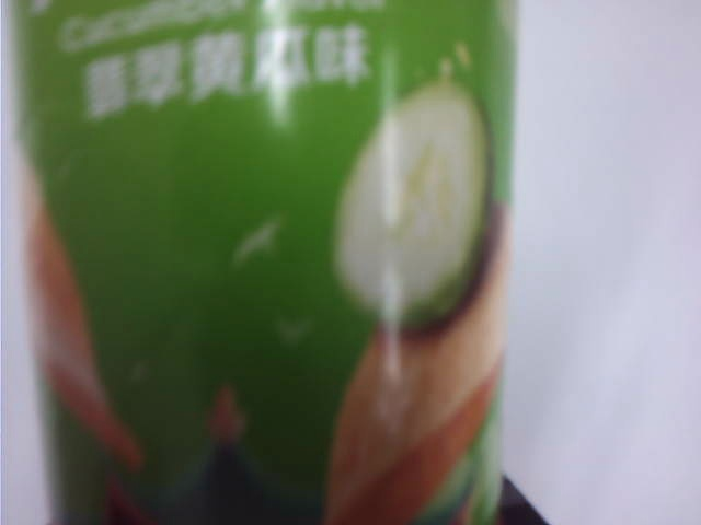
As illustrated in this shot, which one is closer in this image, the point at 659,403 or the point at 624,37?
the point at 624,37

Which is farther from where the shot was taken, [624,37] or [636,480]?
[636,480]

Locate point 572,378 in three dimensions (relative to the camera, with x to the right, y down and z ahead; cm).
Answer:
(6.1, 3.3, 14.4)

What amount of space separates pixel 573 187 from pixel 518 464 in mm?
83

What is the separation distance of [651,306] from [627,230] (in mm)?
24

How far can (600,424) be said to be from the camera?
0.485ft

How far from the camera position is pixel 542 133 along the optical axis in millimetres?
129

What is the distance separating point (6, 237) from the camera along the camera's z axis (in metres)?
0.128

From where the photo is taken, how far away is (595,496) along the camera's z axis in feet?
0.503

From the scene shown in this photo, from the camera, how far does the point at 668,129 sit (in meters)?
0.130

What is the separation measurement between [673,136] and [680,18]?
29 millimetres

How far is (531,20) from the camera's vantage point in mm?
123

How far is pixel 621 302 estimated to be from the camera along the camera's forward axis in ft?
0.458

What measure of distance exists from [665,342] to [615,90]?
7.2cm

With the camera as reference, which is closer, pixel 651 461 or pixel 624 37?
pixel 624 37

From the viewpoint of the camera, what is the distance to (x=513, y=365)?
0.142 m

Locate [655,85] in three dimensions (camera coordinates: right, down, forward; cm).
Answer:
(7.6, -4.6, 12.8)
